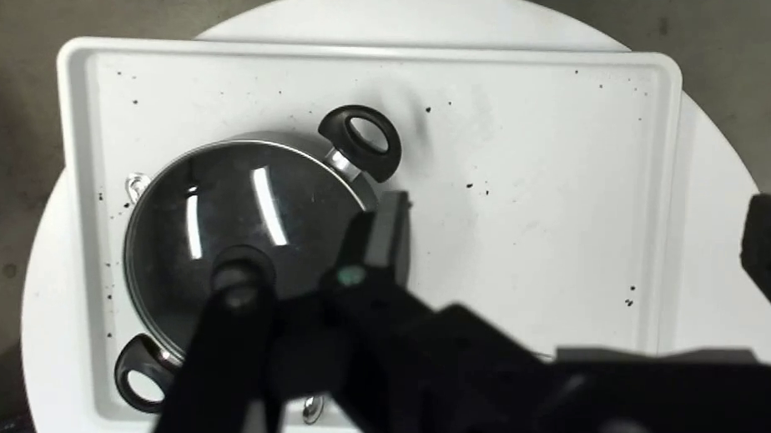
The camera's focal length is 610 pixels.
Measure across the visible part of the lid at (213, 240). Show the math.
Real size ≈ 21.9 cm
Endpoints: (127, 284), (340, 177)
Size in pixels = √((340 − 127)² + (284 − 177)²) = 238 px
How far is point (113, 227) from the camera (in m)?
0.672
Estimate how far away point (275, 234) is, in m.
0.628
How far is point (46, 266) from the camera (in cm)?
70.0
